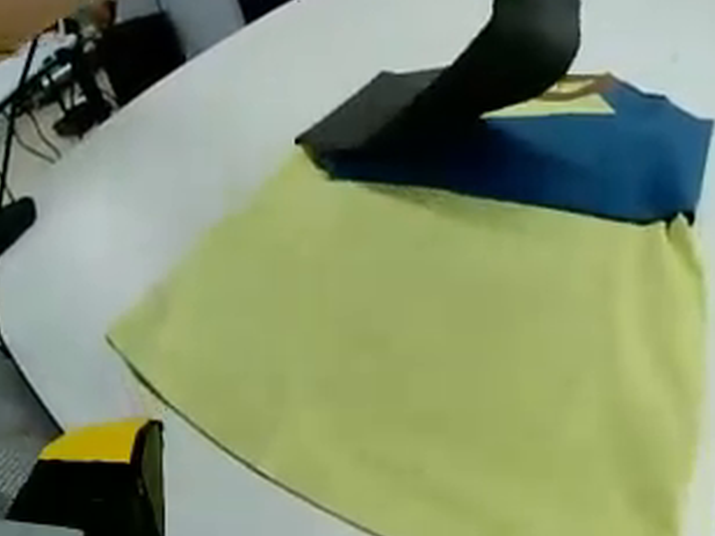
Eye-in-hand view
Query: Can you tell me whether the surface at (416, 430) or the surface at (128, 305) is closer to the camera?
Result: the surface at (416, 430)
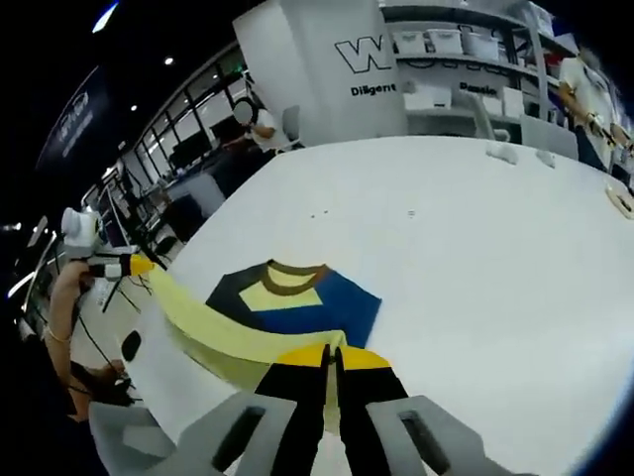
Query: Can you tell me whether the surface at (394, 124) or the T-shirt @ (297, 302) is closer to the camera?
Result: the T-shirt @ (297, 302)
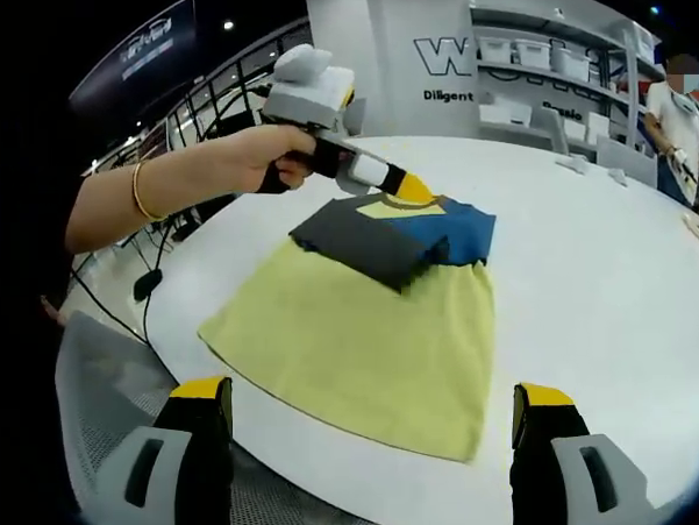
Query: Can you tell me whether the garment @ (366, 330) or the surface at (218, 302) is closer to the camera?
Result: the garment @ (366, 330)
